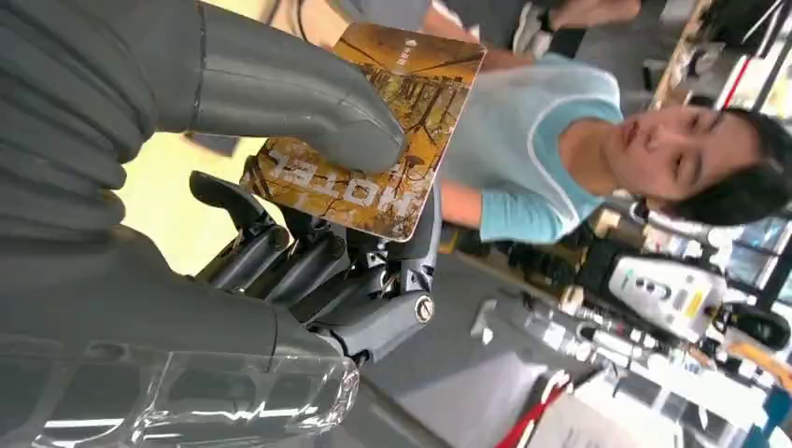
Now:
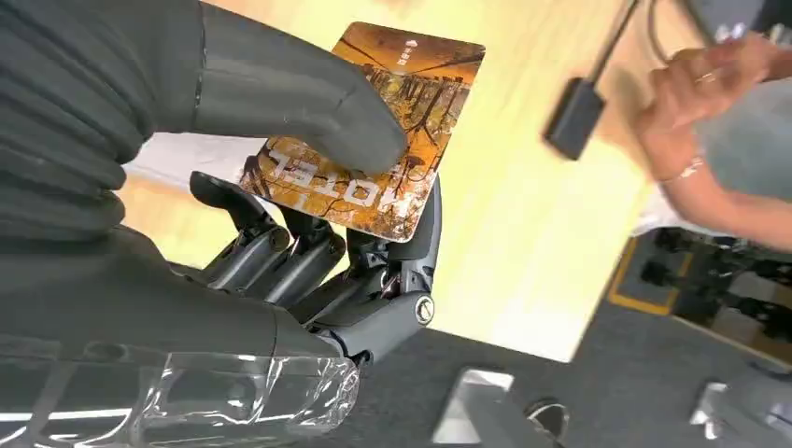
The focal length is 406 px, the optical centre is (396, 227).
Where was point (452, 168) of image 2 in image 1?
hidden
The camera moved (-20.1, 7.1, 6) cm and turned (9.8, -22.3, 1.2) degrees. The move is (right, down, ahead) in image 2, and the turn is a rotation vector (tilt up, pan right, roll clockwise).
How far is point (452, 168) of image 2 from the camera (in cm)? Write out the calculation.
Same point in image 1: hidden, so can't triangulate
Estimated depth ≈ 35.5 cm
